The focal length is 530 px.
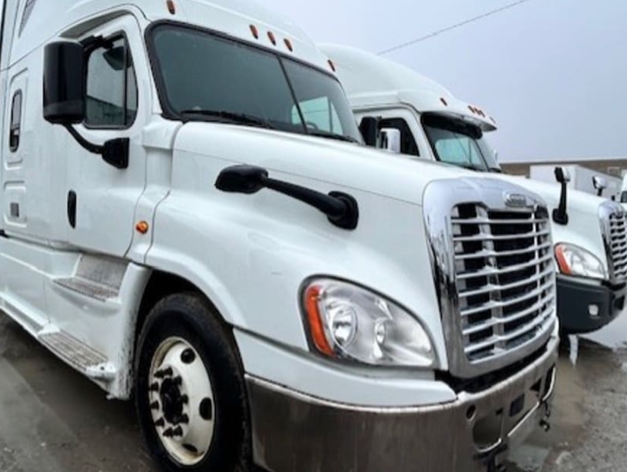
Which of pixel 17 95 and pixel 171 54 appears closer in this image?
pixel 171 54

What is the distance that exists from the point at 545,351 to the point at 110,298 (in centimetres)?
240

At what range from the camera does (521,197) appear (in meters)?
2.54

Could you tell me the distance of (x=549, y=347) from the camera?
2.77 m

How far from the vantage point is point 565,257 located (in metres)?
5.02

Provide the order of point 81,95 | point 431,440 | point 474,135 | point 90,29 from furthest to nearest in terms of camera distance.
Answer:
point 474,135, point 90,29, point 81,95, point 431,440

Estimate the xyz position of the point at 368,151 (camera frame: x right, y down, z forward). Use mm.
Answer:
(279, -434, 2682)

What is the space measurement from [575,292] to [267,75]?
3459 mm

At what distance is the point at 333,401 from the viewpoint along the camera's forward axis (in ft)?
6.32

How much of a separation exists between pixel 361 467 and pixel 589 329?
12.6 ft

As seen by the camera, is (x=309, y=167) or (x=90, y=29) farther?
(x=90, y=29)

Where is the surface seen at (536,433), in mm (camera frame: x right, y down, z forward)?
(1508, 1328, 3689)

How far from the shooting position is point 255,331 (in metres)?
2.12

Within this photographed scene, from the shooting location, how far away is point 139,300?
2.89 meters

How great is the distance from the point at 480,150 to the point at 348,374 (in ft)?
18.7

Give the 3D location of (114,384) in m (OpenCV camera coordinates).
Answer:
(-1.12, 0.83, 2.95)

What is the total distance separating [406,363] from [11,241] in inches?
165

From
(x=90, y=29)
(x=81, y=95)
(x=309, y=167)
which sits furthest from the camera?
(x=90, y=29)

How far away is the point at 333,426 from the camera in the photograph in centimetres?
193

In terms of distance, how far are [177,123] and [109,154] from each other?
0.56 metres

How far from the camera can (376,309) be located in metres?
2.00

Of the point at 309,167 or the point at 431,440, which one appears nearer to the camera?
the point at 431,440

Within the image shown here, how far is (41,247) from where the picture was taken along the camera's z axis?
4.19m
